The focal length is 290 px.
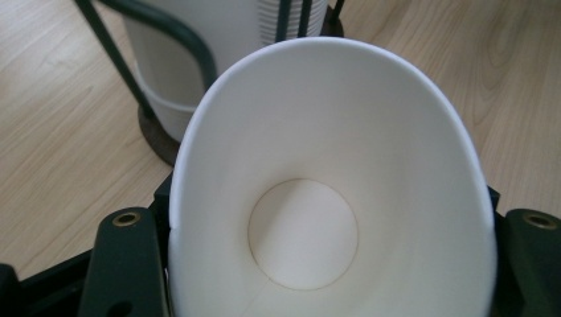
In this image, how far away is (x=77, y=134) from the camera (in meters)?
0.208

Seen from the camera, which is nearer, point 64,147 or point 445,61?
point 64,147

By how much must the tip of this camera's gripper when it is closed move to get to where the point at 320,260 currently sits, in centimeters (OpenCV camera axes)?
(0.9, 4.7, 2.6)

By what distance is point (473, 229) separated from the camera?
0.070 metres

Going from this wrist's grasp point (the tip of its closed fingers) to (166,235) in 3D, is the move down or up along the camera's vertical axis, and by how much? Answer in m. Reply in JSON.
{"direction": "down", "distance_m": 0.017}

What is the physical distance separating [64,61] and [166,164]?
130mm

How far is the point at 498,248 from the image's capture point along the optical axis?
0.066 m

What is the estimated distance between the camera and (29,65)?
22.9cm

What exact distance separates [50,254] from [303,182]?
0.161 meters

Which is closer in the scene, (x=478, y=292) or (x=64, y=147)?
(x=478, y=292)

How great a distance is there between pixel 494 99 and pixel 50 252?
0.361 meters

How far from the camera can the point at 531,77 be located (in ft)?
0.893

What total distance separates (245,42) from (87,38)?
0.195m

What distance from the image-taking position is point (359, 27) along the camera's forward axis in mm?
280

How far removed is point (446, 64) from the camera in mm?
270

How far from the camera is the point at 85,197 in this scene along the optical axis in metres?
0.191

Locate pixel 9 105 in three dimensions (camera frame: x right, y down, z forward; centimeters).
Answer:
(-20.2, -4.0, 21.3)

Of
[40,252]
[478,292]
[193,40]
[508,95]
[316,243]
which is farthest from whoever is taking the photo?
[508,95]

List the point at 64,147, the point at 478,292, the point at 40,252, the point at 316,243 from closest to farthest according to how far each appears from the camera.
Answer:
the point at 478,292
the point at 316,243
the point at 40,252
the point at 64,147

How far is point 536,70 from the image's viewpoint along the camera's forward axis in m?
0.277

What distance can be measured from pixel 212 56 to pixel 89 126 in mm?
159

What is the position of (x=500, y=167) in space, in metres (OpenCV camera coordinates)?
(0.176, 0.007, 0.228)

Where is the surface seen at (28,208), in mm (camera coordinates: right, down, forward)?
(-163, 32, 184)

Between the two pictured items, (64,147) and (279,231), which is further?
(64,147)

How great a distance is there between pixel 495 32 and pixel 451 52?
0.213 feet

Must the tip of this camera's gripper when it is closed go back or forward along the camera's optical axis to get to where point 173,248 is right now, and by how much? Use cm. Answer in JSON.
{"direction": "back", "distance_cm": 4.6}

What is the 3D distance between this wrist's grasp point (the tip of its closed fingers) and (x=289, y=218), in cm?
4.5
